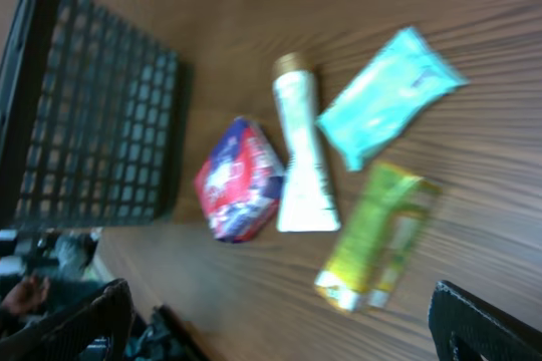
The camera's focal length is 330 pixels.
> How much distance separates the camera from the glossy green tea packet seen at [408, 76]?
1. 16.7 centimetres
2. 31.2 centimetres
2. 31.2 centimetres
> Length of the glossy green tea packet seen at [408, 76]?
1. 7.9 centimetres
2. 13.2 centimetres
3. 22.1 centimetres
4. 4.7 centimetres
2. 13.2 centimetres
